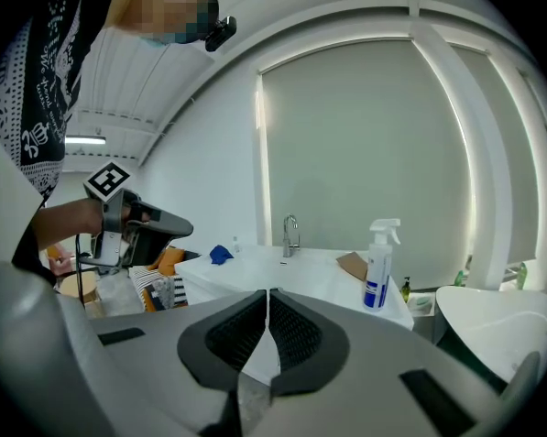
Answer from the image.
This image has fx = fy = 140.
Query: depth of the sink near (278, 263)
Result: About 75.7 centimetres.
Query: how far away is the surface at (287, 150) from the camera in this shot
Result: 103.0 centimetres from the camera.
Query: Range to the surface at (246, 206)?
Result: Estimated at 103.3 centimetres.
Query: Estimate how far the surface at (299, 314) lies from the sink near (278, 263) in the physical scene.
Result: ~71.4 centimetres
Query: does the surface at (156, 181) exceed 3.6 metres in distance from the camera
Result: No.
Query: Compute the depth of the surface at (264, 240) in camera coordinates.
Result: Somewhere near 107.4 centimetres.
